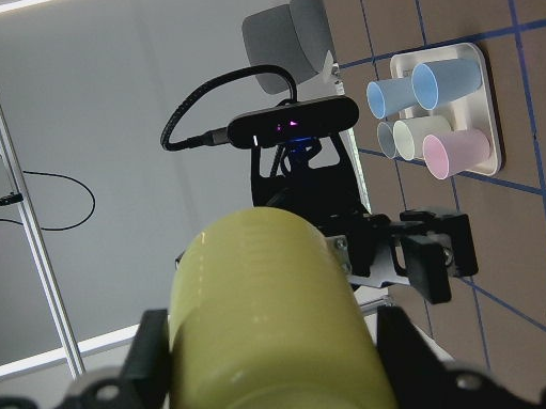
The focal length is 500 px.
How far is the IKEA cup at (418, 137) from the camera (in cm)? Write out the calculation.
Actual span: about 10.1 cm
Edge pixels: (394, 142), (450, 131)
Span in pixels = sqrt((450 - 394)^2 + (142 - 131)^2) = 57 px
Depth = focal length * actual span / span in pixels = 500 * 10.1 / 57 = 88.6 cm
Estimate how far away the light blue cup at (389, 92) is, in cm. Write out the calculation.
Actual span: about 6.7 cm
Edge pixels: (385, 80), (396, 113)
Span in pixels = sqrt((396 - 385)^2 + (113 - 80)^2) = 35 px
Depth = focal length * actual span / span in pixels = 500 * 6.7 / 35 = 95.7 cm
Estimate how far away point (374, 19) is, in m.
1.096
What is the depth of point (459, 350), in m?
1.114
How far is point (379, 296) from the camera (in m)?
1.327
